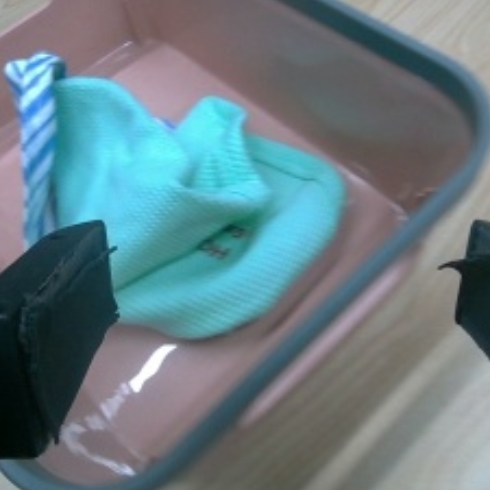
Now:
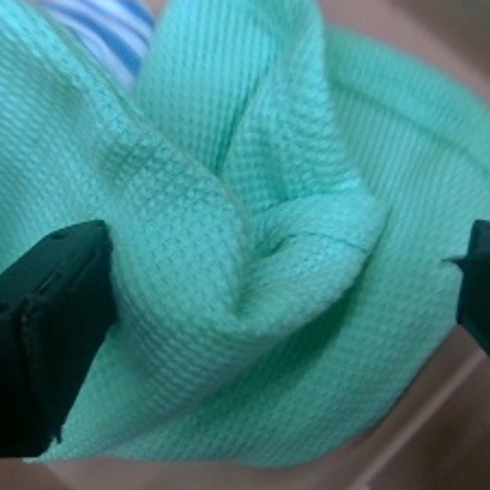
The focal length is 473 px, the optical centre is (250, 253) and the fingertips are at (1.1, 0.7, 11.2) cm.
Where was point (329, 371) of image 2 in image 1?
[240, 269]
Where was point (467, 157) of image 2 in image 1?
[317, 182]
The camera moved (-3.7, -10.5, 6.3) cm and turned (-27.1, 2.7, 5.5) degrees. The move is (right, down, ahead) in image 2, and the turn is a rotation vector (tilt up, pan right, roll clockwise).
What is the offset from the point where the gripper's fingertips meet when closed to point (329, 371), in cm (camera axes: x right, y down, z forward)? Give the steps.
In image 1: (240, 269)
Lens distortion: small
With the camera's turn undone = (240, 269) rotated by (27.1, -2.7, -5.5) degrees = (205, 33)
Disparity in y = 33 - 371 = -338 px
Pixels from centre = 33 - 253 = -220 px
Depth = (focal length × move down - pixels from centre × move ahead) / disparity = (473 × (-10.5) - (-220) × 6.3) / (-338) = (-4966.5 - (-1386)) / (-338) = -3580.5 / (-338) = 10.6 cm
Right of the camera = (x - centre x) × depth / focal length = (329 - 250) × 10.6 / 473 = 1.8 cm
Down from the camera = (y - centre y) × depth / focal length = (371 - 253) × 10.6 / 473 = 2.6 cm
Offset = (right, down, depth) - fingertips = (1.8, 2.6, 10.6) - (1.1, 0.7, 11.2) = (0.7, 1.9, -0.6) cm
Would closing now pinch that exact spot? maybe
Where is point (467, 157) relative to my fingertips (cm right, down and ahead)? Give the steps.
In image 1: (317, 182)
Lens distortion: small
With the camera's turn undone = (317, 182) rotated by (27.1, -2.7, -5.5) degrees = (285, -91)
Disparity in y = -91 - 157 = -248 px
Pixels from centre = -91 - 253 = -344 px
Depth = (focal length × move down - pixels from centre × move ahead) / disparity = (473 × (-10.5) - (-344) × 6.3) / (-248) = (-4966.5 - (-2167.2)) / (-248) = -2799.3 / (-248) = 11.3 cm
Right of the camera = (x - centre x) × depth / focal length = (467 - 250) × 11.3 / 473 = 5.2 cm
Down from the camera = (y - centre y) × depth / focal length = (157 - 253) × 11.3 / 473 = -2.3 cm
Offset = (right, down, depth) - fingertips = (5.2, -2.3, 11.3) - (1.1, 0.7, 11.2) = (4.1, -3.0, 0.1) cm
Would closing now pinch that exact spot? no
